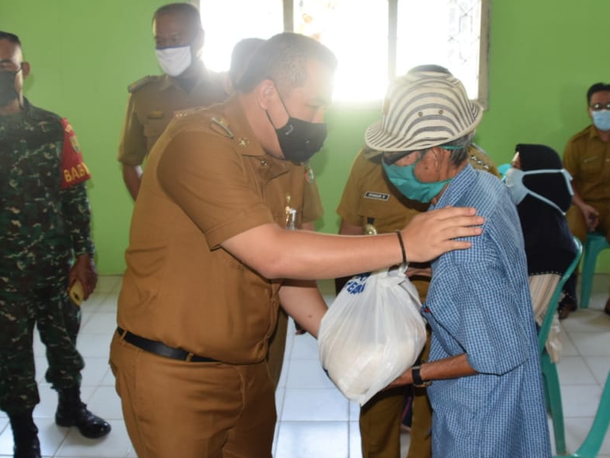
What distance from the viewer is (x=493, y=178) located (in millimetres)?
1556

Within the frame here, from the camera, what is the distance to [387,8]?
4.90 m

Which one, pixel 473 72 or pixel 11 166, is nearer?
pixel 11 166

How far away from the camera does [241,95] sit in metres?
1.66

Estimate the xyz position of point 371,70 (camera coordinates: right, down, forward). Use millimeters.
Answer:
(506, -1196, 5001)

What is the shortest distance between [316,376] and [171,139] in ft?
7.92

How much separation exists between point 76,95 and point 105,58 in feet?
1.21

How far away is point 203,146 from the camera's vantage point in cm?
150

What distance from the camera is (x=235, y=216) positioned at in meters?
1.43

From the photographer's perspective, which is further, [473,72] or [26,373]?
[473,72]

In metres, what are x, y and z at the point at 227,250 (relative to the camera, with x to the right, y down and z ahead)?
(-0.17, 0.05, 1.49)

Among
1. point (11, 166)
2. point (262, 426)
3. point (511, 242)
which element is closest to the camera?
point (511, 242)

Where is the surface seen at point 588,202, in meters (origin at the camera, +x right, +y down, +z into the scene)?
(2.04, -0.19, 4.65)

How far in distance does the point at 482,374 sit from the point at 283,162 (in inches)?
28.7

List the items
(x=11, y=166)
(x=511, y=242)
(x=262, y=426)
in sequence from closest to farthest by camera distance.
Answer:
(x=511, y=242) → (x=262, y=426) → (x=11, y=166)

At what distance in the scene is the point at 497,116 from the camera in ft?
16.5

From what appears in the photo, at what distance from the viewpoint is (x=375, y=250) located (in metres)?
1.41

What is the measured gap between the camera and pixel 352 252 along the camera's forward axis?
1.43 meters

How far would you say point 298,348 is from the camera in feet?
13.5

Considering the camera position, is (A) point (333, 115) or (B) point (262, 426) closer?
(B) point (262, 426)

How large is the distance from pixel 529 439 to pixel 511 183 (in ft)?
5.14

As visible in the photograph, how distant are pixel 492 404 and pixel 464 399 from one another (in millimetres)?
63

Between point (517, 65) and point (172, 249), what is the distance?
409 cm
